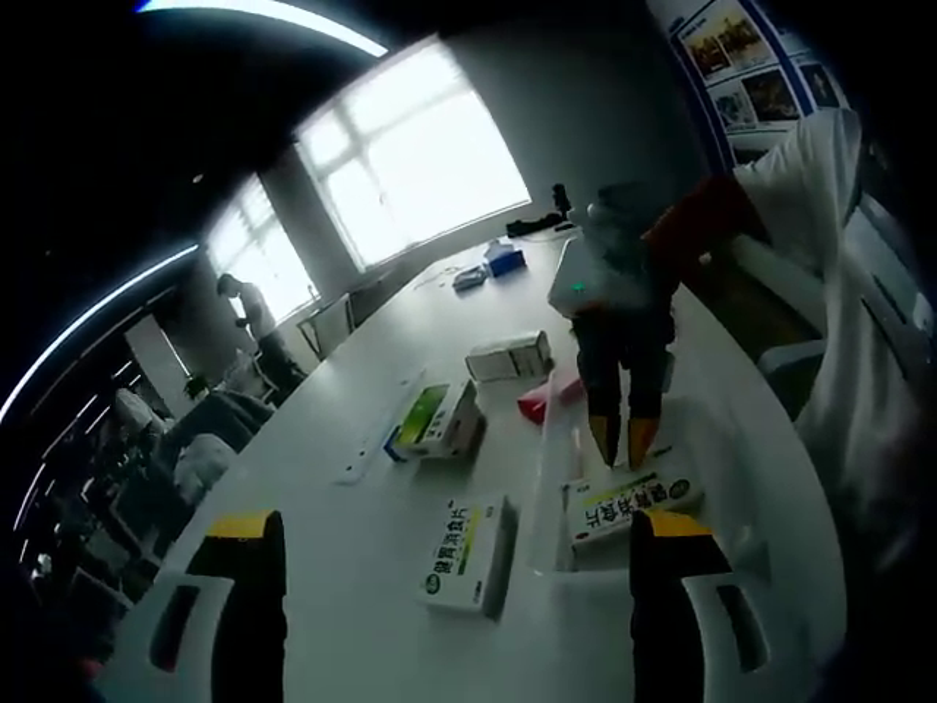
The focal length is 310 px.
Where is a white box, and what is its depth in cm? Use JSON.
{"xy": [519, 358], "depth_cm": 46.2}
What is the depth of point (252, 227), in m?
2.90
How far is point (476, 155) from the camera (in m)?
2.05
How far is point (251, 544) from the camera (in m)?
0.07
